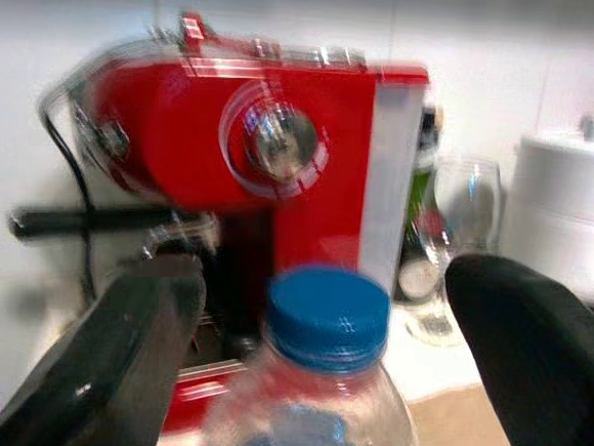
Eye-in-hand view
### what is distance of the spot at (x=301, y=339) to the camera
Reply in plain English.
The spot at (x=301, y=339) sits about 10.1 centimeters away.

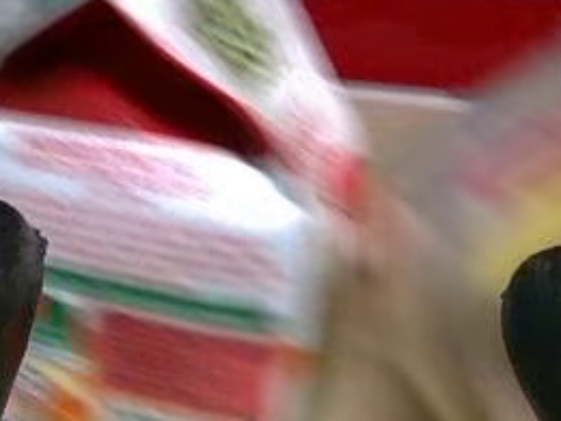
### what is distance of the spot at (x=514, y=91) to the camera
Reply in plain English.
The spot at (x=514, y=91) sits about 19.7 centimeters away.

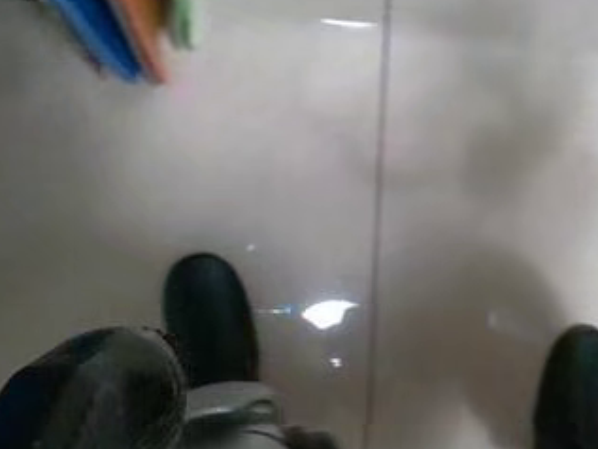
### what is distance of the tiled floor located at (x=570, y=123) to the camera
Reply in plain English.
The tiled floor located at (x=570, y=123) sits about 67.0 centimeters away.

